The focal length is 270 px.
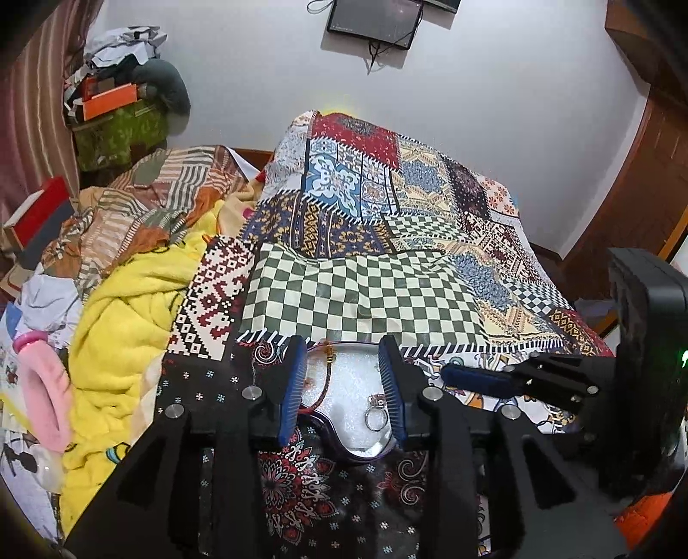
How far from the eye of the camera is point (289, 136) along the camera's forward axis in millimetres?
553

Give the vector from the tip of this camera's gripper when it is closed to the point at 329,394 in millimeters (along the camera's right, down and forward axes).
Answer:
(-12, 51, 50)

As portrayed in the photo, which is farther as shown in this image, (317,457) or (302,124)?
(302,124)

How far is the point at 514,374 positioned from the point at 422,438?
10.9cm

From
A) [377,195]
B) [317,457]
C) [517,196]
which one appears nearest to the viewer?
[317,457]

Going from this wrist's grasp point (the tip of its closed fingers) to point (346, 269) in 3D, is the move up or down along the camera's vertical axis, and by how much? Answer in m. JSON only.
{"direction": "up", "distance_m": 0.043}

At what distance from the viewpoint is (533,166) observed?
4.294 feet

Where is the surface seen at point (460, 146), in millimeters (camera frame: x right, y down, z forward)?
(664, -755, 1290)

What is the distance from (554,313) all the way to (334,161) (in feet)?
1.673

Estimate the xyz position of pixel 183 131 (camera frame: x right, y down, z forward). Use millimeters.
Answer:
(-956, -860, 1172)

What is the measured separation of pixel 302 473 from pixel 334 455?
0.098 feet

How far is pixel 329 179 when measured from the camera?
1.527ft

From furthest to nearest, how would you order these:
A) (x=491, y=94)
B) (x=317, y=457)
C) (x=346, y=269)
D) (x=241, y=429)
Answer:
(x=491, y=94) → (x=346, y=269) → (x=317, y=457) → (x=241, y=429)

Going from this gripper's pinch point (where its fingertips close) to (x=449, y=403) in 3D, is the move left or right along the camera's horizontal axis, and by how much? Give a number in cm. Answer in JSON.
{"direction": "right", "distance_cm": 3.4}

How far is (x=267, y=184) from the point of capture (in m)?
0.506

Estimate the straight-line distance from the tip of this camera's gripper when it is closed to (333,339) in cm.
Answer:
11.3

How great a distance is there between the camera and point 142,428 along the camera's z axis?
0.153 m

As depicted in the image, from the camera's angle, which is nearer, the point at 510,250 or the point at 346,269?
the point at 346,269

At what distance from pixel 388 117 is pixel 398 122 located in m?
0.059

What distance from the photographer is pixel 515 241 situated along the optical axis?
0.620 meters

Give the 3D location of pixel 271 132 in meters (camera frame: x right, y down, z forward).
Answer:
(-0.403, -0.794, 1.254)

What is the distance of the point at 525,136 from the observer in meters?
1.173

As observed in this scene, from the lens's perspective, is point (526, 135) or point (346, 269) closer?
point (346, 269)

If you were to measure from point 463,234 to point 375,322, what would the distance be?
13.24 inches

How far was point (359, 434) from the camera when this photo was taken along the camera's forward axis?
0.162m

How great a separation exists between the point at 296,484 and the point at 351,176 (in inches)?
20.82

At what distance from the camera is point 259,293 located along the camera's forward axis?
0.778 feet
